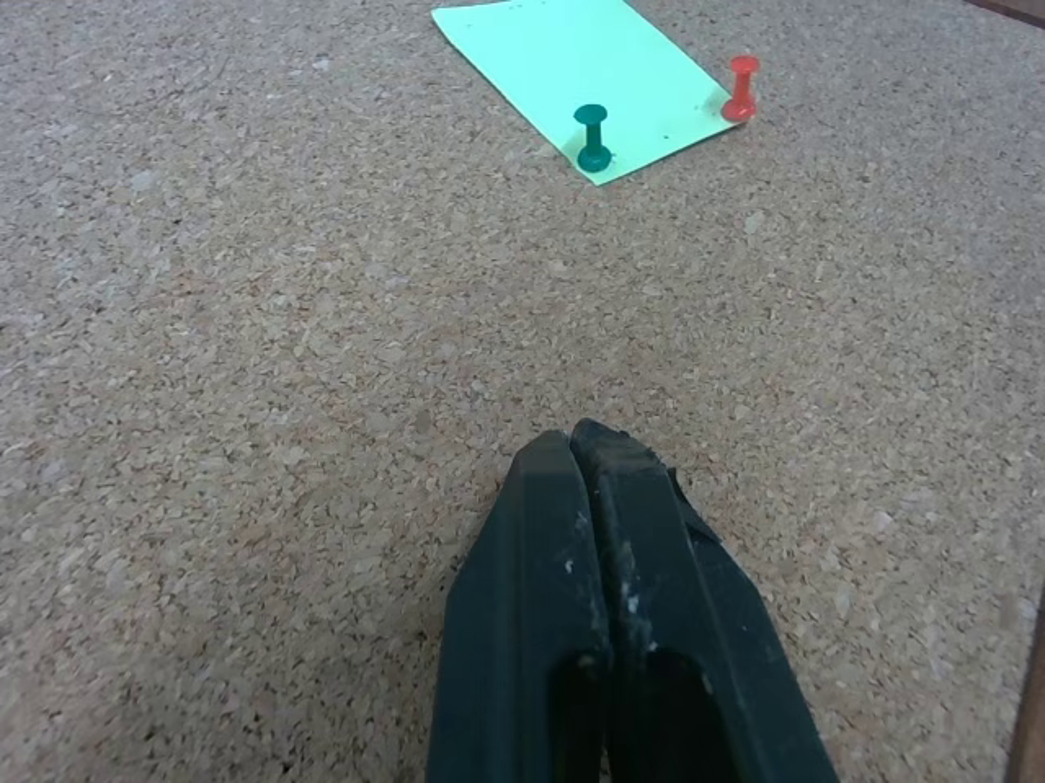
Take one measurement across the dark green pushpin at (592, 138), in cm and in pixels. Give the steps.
Physical size: about 1.4 cm
Opposite edges: (590, 104), (595, 171)
Size in the image = sqrt((595 - 590)^2 + (171 - 104)^2) = 67 px
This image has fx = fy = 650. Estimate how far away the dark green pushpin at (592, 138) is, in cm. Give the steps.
Depth = focal length * physical size / size in the image = 650 * 1.4 / 67 = 13.6 cm
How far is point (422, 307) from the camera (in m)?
0.119
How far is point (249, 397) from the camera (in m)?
0.107
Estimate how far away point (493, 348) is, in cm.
11.6
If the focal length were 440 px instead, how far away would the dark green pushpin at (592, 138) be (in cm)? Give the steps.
Depth = focal length * physical size / size in the image = 440 * 1.4 / 67 = 9.2 cm
